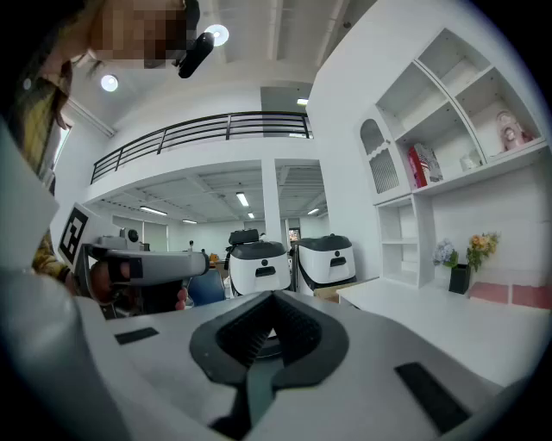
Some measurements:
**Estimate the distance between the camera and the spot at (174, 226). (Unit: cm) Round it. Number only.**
541

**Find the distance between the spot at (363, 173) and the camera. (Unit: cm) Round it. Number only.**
110

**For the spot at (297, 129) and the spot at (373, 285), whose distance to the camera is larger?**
spot at (297, 129)

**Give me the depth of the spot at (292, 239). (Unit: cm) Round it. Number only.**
649

